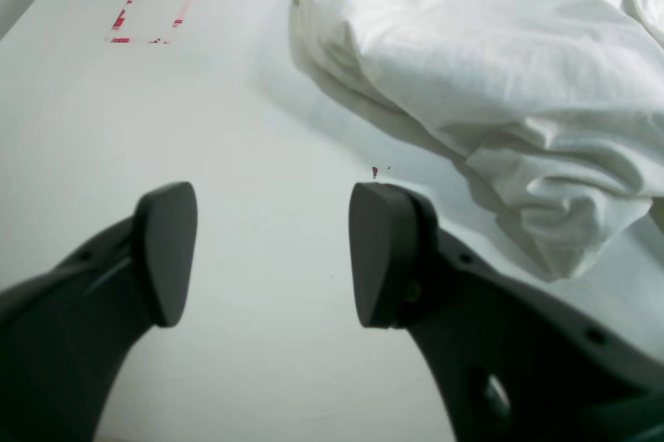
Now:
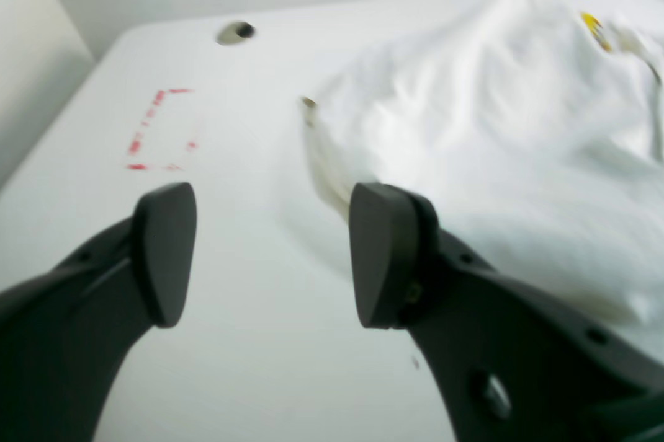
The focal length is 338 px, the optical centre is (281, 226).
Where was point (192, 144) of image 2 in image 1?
[178, 21]
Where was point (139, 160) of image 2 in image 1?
[122, 34]
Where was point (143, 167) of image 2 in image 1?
[127, 40]
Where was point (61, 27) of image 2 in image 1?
out of view
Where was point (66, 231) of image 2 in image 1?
[50, 96]
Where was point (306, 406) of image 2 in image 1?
[277, 230]
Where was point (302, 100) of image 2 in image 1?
out of view
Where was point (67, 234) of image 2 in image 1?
[51, 99]
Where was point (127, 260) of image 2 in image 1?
on the gripper
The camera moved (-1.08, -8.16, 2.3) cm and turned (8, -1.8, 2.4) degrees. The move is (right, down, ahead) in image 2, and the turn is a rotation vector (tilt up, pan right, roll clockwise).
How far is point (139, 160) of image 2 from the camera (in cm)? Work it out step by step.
Match in image 1: (122, 34)
Lens distortion: small
Without the rotation = (122, 34) rotated by (-8, 1.8, -2.4) degrees = (138, 100)
Shift in y = 100 - 160 = -60 px
Pixels from centre = 100 - 226 = -126 px
Depth = (focal length * move down - pixels from centre * move ahead) / shift = (338 * (-8.16) - (-126) * 2.3) / (-60) = (-2758.08 - (-289.8)) / (-60) = -2468.28 / (-60) = 41.1 cm
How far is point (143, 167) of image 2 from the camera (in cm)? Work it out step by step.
Match in image 1: (127, 40)
Lens distortion: small
Without the rotation = (127, 40) rotated by (-8, 1.8, -2.4) degrees = (142, 105)
Shift in y = 105 - 167 = -62 px
Pixels from centre = 105 - 226 = -121 px
Depth = (focal length * move down - pixels from centre * move ahead) / shift = (338 * (-8.16) - (-121) * 2.3) / (-62) = (-2758.08 - (-278.3)) / (-62) = -2479.78 / (-62) = 40.0 cm
